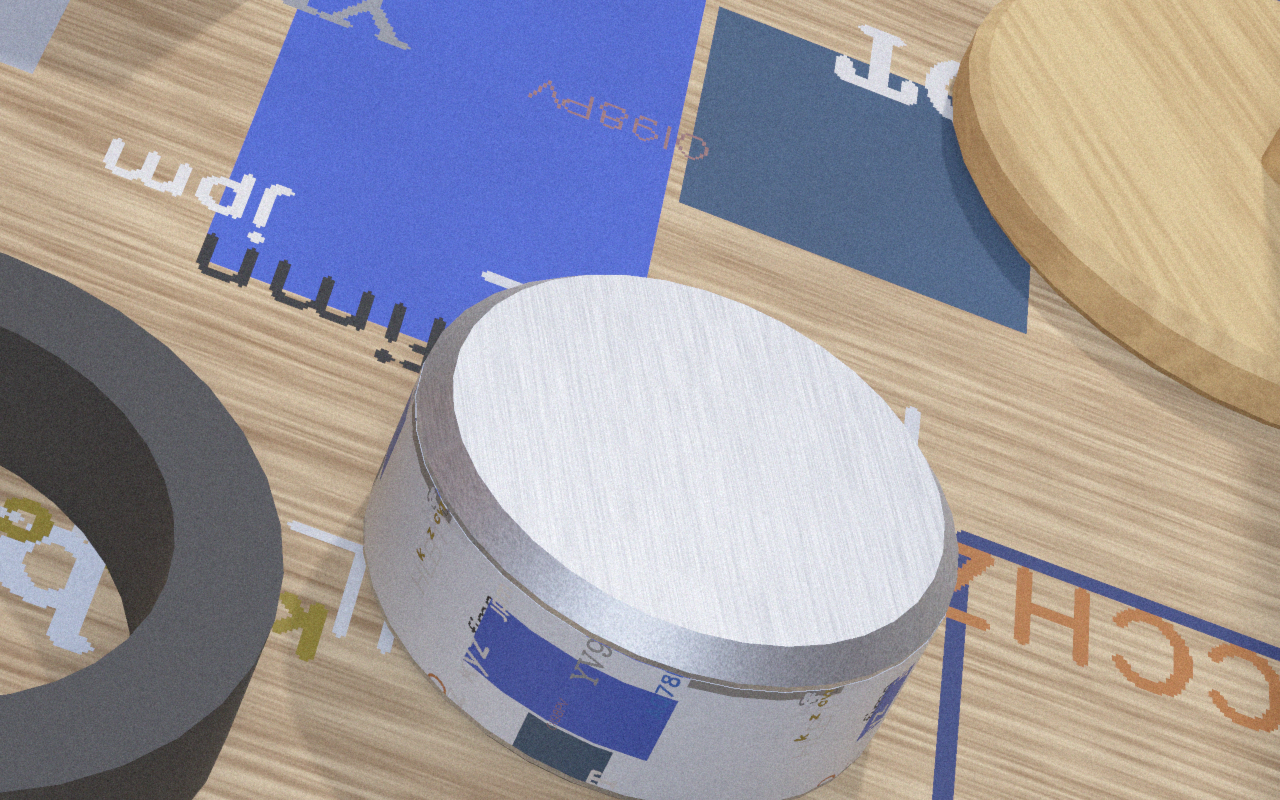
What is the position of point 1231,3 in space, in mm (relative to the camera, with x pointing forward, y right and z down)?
(694, 123, -83)

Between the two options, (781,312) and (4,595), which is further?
(781,312)

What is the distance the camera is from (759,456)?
1.612 feet

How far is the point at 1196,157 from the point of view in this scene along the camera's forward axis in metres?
0.64

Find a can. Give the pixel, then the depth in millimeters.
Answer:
(657, 541), 469 millimeters

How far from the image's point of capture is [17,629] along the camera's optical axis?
18.20 inches

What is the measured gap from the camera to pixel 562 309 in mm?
501

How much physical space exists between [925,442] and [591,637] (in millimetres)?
127

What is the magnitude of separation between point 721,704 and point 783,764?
2.0 centimetres

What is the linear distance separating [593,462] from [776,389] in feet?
0.13

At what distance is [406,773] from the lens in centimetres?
46.8

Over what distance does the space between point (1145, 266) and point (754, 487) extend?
148mm

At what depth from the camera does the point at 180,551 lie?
1.476 ft

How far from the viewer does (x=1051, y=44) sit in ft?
2.15

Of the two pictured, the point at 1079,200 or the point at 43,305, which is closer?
the point at 43,305

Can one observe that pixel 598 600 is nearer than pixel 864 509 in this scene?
Yes

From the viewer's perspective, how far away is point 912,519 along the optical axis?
0.49m

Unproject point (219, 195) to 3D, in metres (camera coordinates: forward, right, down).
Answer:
(0.550, -0.069, -0.034)
